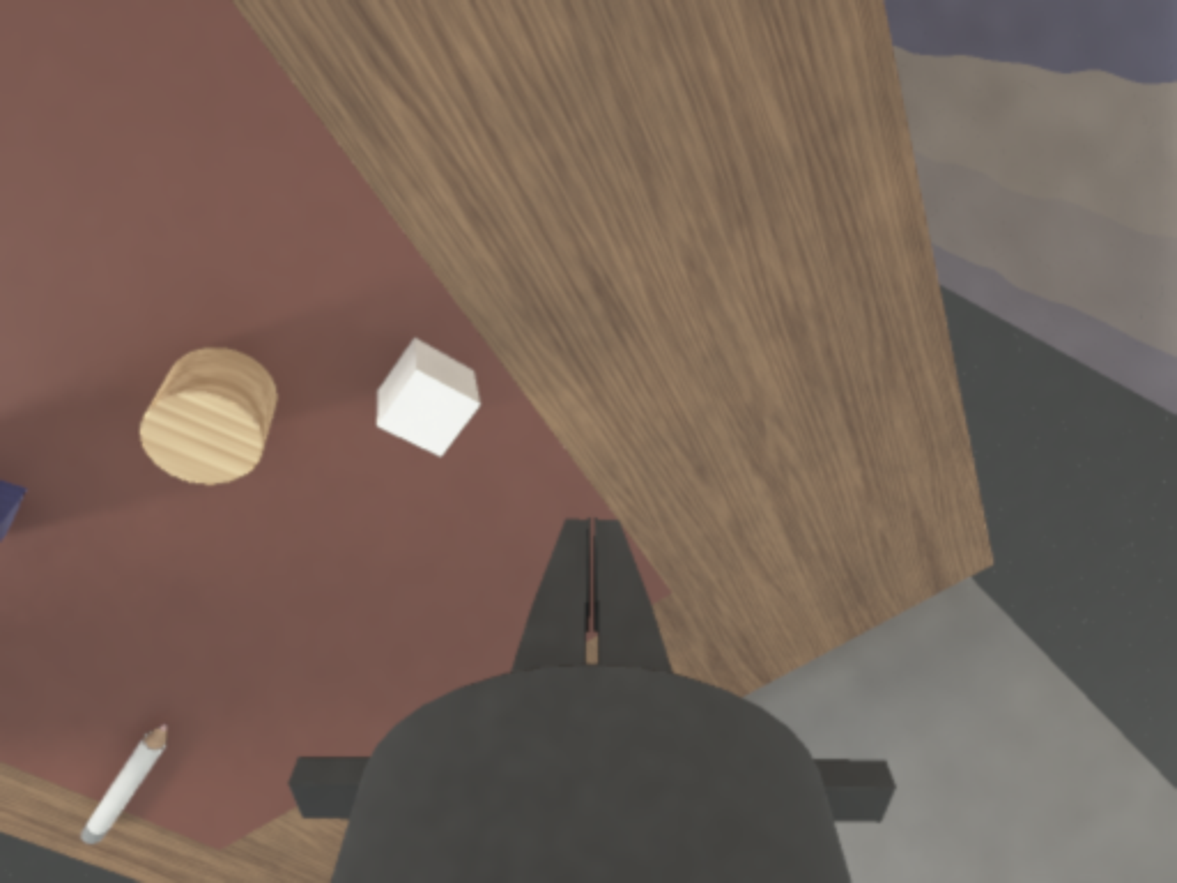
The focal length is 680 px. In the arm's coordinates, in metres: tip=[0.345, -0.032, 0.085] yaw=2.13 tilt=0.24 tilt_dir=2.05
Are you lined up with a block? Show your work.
Block: pixel (426, 398)
Spot straight below the gripper: (513, 312)
Error right in the image: about -0.043 m
Error up in the image: about -0.021 m
Image right, in the arm's axes = (cos(yaw), sin(yaw)) = (cos(2.13), sin(2.13)) = (-0.531, 0.848)
Image up, in the arm's axes = (-sin(yaw), cos(yaw)) = (-0.848, -0.531)
Move = error right * image right + error up * image up = -0.043 * (-0.531, 0.848) + (-0.021) * (-0.848, -0.531) = (0.041, -0.025) m
New position = tip + move = (0.345, -0.032) + (0.041, -0.025) = (0.386, -0.057) m
Length of the move = sqrt(0.041^2 + (-0.025)^2) = 0.048 m
Lined up (within 0.02 m)? 0.048 >= 0.02, so no
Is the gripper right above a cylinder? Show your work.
Cylinder: pixel (210, 417)
Spot straight below the gripper: (513, 312)
Error right in the image: about -0.124 m
Error up in the image: about -0.015 m
Image right, in the arm's axes = (cos(yaw), sin(yaw)) = (cos(2.13), sin(2.13)) = (-0.531, 0.848)
Image up, in the arm's axes = (-sin(yaw), cos(yaw)) = (-0.848, -0.531)
Move = error right * image right + error up * image up = -0.124 * (-0.531, 0.848) + (-0.015) * (-0.848, -0.531) = (0.079, -0.097) m
New position = tip + move = (0.345, -0.032) + (0.079, -0.097) = (0.424, -0.129) m
Length of the move = sqrt(0.079^2 + (-0.097)^2) = 0.125 m
Lined up (within 0.02 m)? 0.125 >= 0.02, so no
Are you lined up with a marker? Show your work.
Marker: pixel (125, 785)
Spot straight below the gripper: (513, 312)
Error right in the image: about -0.247 m
Error up in the image: about -0.269 m
Image right, in the arm's axes = (cos(yaw), sin(yaw)) = (cos(2.13), sin(2.13)) = (-0.531, 0.848)
Image up, in the arm's axes = (-sin(yaw), cos(yaw)) = (-0.848, -0.531)
Move = error right * image right + error up * image up = -0.247 * (-0.531, 0.848) + (-0.269) * (-0.848, -0.531) = (0.359, -0.067) m
New position = tip + move = (0.345, -0.032) + (0.359, -0.067) = (0.704, -0.099) m
Length of the move = sqrt(0.359^2 + (-0.067)^2) = 0.365 m
Lined up (within 0.02 m)? 0.365 >= 0.02, so no
